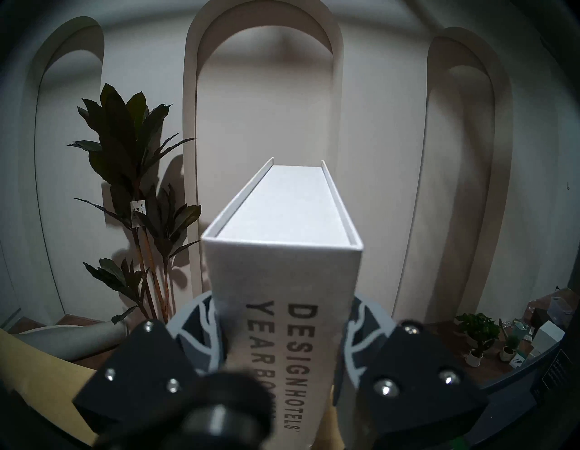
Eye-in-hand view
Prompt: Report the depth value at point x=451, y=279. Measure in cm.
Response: It's 159.6 centimeters away.

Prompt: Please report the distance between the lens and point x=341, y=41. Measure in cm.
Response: About 100.2 centimeters from the camera.

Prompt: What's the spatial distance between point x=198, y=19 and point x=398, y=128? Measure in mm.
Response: Roughly 1210 millimeters.

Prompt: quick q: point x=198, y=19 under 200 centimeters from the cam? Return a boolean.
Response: true

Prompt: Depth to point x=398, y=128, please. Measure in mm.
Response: About 1119 millimeters.

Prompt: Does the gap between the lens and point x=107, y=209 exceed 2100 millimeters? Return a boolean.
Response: false

